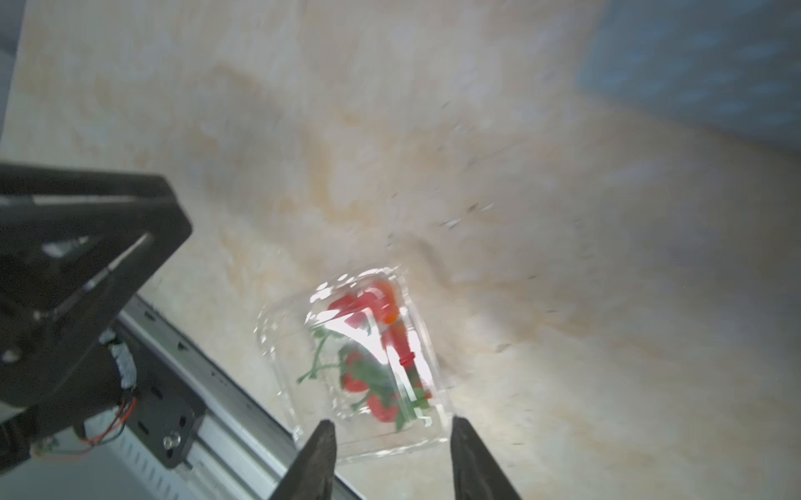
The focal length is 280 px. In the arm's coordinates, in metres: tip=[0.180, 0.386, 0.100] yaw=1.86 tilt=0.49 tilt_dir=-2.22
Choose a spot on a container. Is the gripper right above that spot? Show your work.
Container: pixel (343, 337)
Going straight down, the gripper lands at: (438, 338)
Error right in the image ≈ -0.065 m
Error up in the image ≈ -0.006 m
Image right, in the arm's axes = (cos(yaw), sin(yaw)) = (cos(1.86), sin(1.86)) = (-0.285, 0.958)
Image up, in the arm's axes = (-sin(yaw), cos(yaw)) = (-0.958, -0.285)
Move = error right · image right + error up · image up = -0.065 · (-0.285, 0.958) + (-0.006) · (-0.958, -0.285) = (0.024, -0.061) m
Target = tip + move = (0.180, 0.386) + (0.024, -0.061) = (0.204, 0.325) m
Distance to move = √(0.024² + (-0.061)²) = 0.066 m
Lined up (within 0.02 m)? 0.066 ≥ 0.02, so no
